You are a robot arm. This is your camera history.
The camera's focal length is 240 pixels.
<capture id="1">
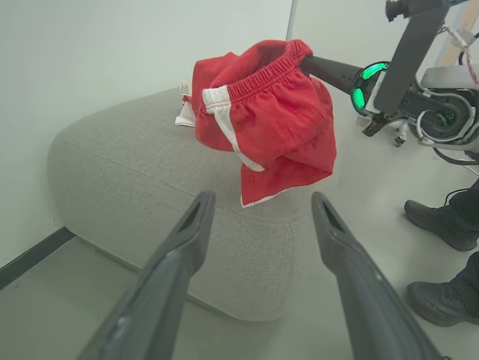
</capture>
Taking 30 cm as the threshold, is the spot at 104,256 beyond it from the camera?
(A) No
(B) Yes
B
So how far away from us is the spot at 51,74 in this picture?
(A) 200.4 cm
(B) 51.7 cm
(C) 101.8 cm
B
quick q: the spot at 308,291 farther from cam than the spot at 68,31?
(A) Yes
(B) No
A
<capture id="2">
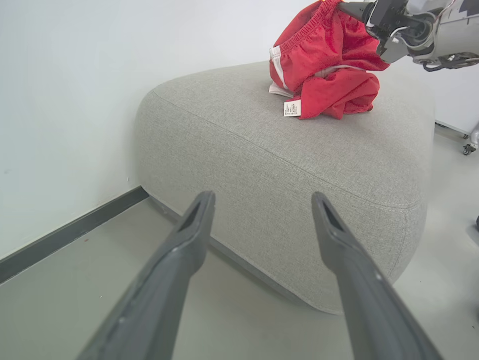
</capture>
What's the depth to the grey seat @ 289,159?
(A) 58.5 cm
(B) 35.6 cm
B
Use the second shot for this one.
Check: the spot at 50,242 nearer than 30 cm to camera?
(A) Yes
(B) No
B
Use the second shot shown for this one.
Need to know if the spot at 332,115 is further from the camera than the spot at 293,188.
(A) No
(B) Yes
B
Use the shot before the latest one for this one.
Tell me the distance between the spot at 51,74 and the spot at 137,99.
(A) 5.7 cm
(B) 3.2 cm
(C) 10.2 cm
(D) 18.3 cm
D
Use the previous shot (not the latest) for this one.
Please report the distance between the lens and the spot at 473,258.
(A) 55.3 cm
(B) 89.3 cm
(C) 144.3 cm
A
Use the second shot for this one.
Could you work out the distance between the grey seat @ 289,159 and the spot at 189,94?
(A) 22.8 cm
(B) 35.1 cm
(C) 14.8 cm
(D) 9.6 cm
A
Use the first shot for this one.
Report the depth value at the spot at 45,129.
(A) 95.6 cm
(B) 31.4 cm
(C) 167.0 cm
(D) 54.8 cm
D
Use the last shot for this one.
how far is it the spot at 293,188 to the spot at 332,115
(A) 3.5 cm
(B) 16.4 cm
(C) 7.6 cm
B
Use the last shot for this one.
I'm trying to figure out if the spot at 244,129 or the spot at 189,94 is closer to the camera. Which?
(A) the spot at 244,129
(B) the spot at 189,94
A
